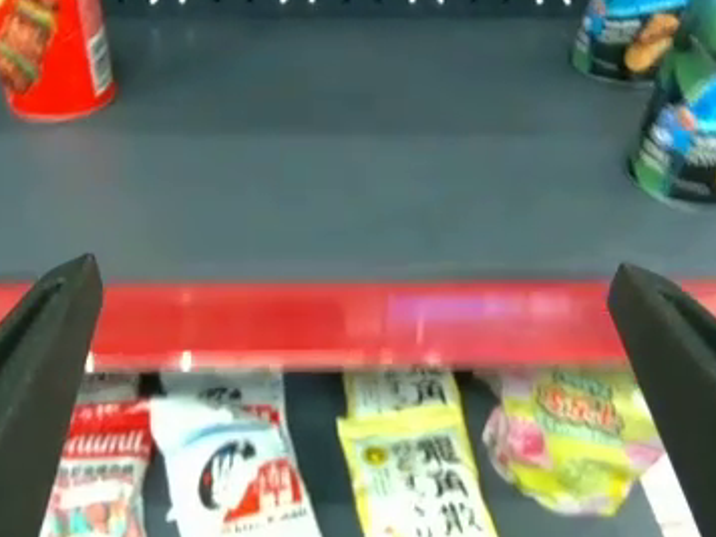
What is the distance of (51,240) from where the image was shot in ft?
0.97

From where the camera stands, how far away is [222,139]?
0.37 metres

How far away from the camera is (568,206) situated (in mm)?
343

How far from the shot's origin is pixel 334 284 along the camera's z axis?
291mm

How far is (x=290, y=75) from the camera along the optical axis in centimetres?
43.3

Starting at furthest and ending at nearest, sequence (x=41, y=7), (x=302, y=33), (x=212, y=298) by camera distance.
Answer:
(x=302, y=33) > (x=41, y=7) > (x=212, y=298)

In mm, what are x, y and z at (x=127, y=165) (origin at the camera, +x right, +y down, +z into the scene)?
(-121, -54, 346)

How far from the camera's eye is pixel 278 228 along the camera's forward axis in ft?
1.03

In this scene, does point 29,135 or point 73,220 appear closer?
point 73,220

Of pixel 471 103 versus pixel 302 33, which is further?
pixel 302 33

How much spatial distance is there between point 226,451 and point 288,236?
33.0 cm

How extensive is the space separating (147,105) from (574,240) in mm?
252

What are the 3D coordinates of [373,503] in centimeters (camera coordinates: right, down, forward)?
(1.4, 21.5, 59.7)

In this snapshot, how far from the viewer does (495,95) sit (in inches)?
16.80

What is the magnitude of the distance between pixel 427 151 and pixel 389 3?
0.603ft

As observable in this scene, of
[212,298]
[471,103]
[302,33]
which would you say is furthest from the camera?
[302,33]

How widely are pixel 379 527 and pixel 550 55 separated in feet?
1.34

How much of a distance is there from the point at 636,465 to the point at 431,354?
37.2 centimetres

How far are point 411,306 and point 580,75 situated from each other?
0.801ft

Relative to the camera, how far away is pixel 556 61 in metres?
0.47

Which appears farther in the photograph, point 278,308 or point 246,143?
point 246,143

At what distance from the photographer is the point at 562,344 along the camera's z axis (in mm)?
311

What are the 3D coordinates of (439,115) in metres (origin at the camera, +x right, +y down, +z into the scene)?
(0.048, -0.090, 0.405)
